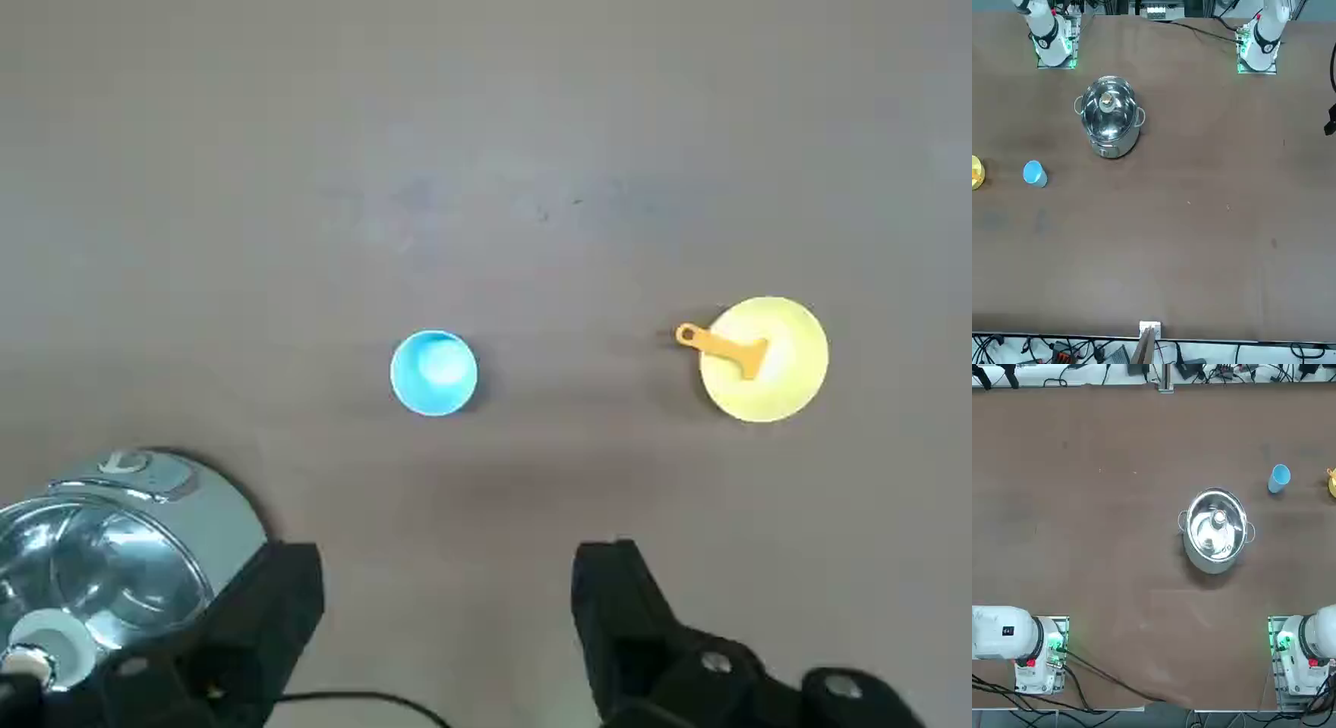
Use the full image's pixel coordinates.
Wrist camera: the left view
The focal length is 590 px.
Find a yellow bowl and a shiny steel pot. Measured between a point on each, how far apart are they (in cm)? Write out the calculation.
Yellow bowl: pixel (789, 371), depth ≈ 57.9 cm
Shiny steel pot: pixel (114, 538), depth ≈ 56.9 cm
Offset in the image plane ≈ 68.3 cm
Depth offset = 57.9 - 56.9 = 1.0 cm
Straight-line distance = sqrt(offset in the image plane^2 + depth offset^2) = sqrt(68.3^2 + 1.0^2) = 68.3 cm
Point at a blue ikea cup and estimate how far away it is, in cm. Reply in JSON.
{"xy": [436, 371], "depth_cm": 59.6}
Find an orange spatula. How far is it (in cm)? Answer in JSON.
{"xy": [726, 346], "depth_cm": 55.8}
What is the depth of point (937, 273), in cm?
57.6
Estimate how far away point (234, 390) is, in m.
0.61
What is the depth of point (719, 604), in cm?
63.7
